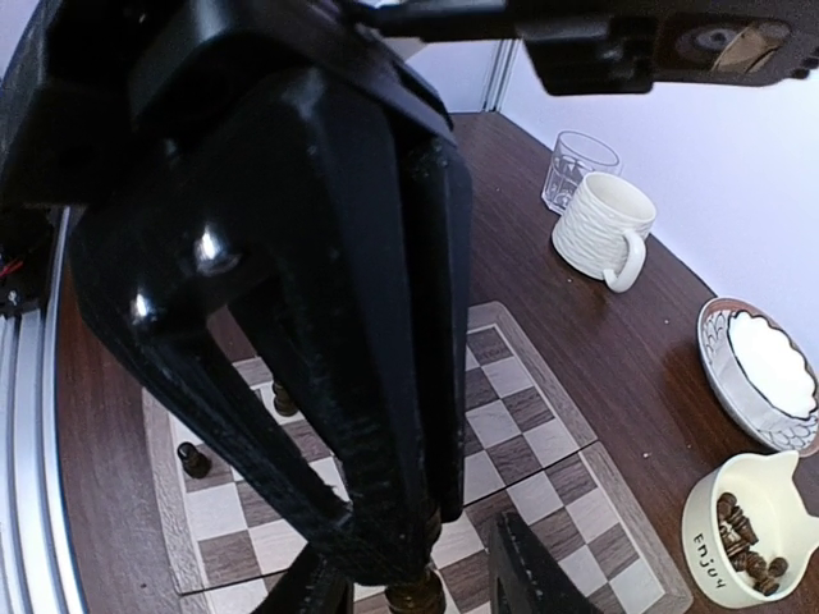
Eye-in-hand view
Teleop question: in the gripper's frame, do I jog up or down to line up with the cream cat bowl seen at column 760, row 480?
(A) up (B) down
B
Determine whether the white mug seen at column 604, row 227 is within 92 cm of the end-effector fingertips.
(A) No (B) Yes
B
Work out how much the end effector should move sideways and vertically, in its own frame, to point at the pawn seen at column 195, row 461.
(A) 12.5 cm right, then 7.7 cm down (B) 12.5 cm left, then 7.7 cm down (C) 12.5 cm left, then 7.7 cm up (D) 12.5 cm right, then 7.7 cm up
B
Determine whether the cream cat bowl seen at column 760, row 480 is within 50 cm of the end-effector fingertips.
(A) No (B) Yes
B
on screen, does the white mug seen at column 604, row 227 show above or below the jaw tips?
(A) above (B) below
A
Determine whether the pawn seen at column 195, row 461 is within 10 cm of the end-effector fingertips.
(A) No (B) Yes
A
